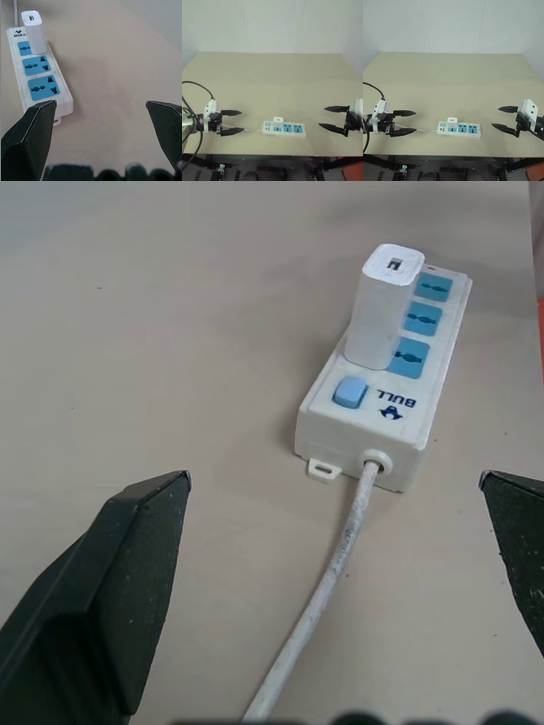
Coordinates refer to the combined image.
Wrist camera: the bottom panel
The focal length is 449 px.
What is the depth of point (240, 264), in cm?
33.3
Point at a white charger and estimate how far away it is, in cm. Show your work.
Position in the image: (383, 305)
Opposite edges: (361, 364), (399, 246)
Span in pixels = √((399 − 361)² + (364 − 246)²) = 124 px
True span ≈ 5.3 cm
Distance from the camera = focal length × true span ÷ span in pixels = 449 × 5.3 ÷ 124 = 19.2 cm
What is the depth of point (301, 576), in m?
0.180
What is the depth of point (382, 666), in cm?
16.3
